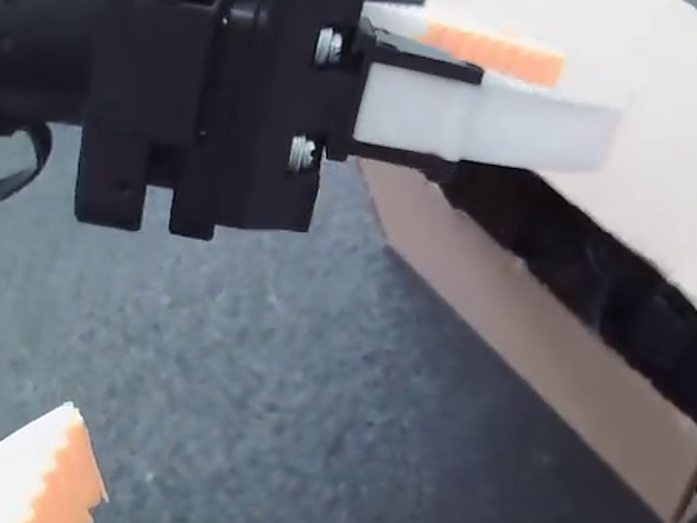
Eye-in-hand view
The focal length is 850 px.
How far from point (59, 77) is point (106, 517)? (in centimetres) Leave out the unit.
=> 20.9
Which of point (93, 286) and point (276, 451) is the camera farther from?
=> point (93, 286)
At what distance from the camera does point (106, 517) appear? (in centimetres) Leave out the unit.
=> 31.4
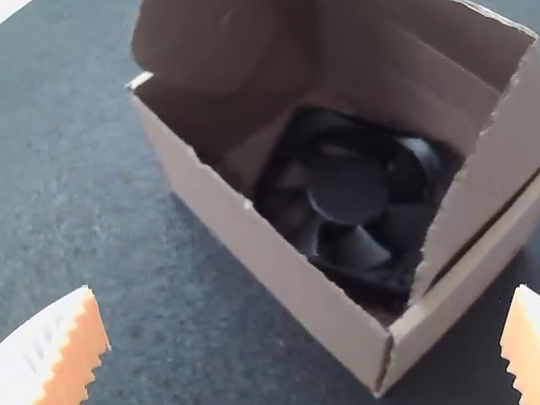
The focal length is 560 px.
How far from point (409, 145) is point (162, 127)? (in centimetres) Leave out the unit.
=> 13.6
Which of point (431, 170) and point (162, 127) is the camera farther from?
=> point (431, 170)
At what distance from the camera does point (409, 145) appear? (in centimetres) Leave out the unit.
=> 30.0
